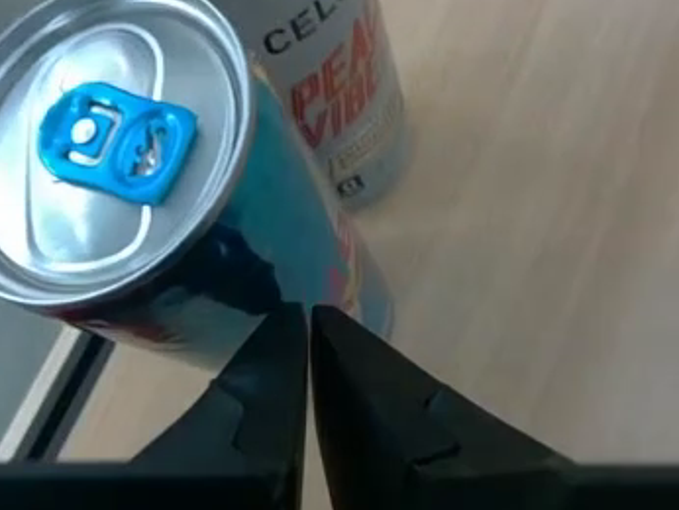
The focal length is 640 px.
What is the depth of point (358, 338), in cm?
8.9
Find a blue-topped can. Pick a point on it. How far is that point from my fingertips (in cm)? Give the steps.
Where the fingertips would meet: at (307, 331), depth ~ 11.0 cm
Blue-topped can: at (136, 204), depth ~ 8.7 cm
Forward = object depth - fingertip depth = 8.7 - 11.0 = -2.3 cm
Right of the fingertips ~ -2.5 cm
Down from the fingertips ~ -2.1 cm
Straight-line distance = sqrt(forward**2 + right**2 + down**2) = sqrt((-2.3)**2 + (-2.5)**2 + (-2.1)**2) = 4.0 cm
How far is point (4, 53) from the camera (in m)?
0.099
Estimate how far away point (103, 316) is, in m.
0.088
